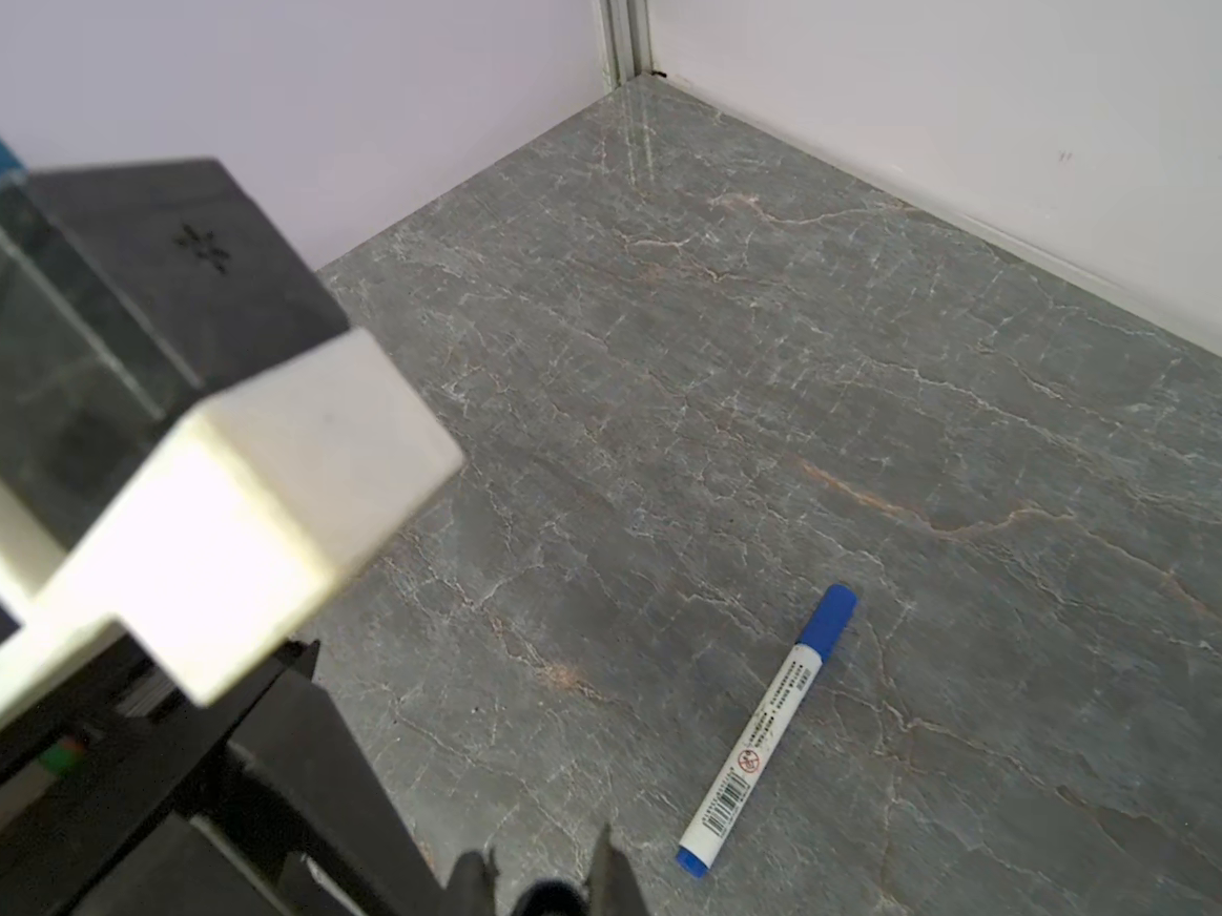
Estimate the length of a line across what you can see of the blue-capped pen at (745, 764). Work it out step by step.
Real size ≈ 13.8 cm
Edges: (686, 869), (846, 586)
Apparent size = √((846 - 686)² + (869 - 586)²) = 325 px
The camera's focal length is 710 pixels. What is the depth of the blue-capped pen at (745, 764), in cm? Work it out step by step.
Depth = focal length · real size / apparent size = 710 · 13.8 / 325 = 30.1 cm
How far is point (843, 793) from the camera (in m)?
0.292
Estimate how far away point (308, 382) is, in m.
0.074
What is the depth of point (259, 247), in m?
0.080
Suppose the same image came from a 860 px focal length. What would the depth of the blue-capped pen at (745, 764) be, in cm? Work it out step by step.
Depth = focal length · real size / apparent size = 860 · 13.8 / 325 = 36.5 cm
